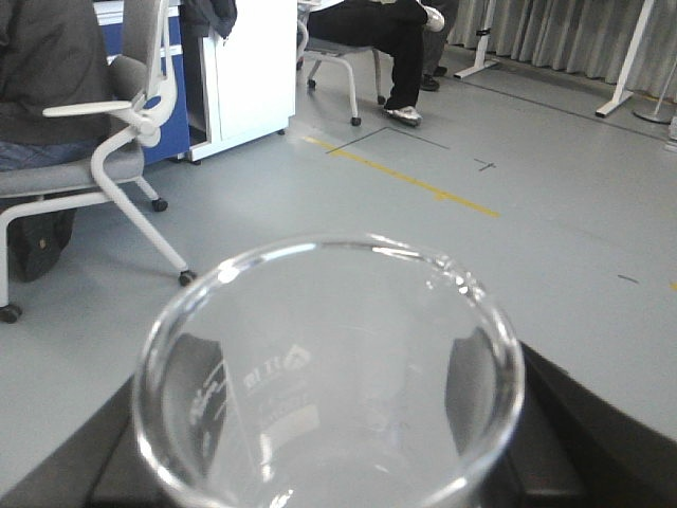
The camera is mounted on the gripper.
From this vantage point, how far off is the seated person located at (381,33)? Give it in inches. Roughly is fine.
That's 107 inches.
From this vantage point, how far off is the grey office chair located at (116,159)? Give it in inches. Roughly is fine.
That's 59 inches.
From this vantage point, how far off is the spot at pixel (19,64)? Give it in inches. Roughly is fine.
That's 50 inches.
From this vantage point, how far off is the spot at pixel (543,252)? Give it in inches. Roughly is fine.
That's 80 inches.
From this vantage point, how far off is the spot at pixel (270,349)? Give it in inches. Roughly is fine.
That's 4 inches.
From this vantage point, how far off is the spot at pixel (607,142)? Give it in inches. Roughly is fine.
That's 121 inches.
